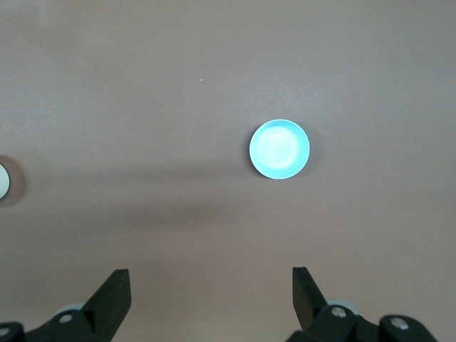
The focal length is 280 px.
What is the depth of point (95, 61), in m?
0.578
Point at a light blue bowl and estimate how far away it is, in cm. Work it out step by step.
Position in the image: (279, 144)
Edge pixels: (249, 149), (309, 149)
Size in the image = 309 - 249 = 60 px
True size ≈ 12.3 cm
Distance from the camera = focal length · true size / size in the image = 280 · 12.3 / 60 = 57.4 cm
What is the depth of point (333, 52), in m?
0.561
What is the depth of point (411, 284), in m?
0.633
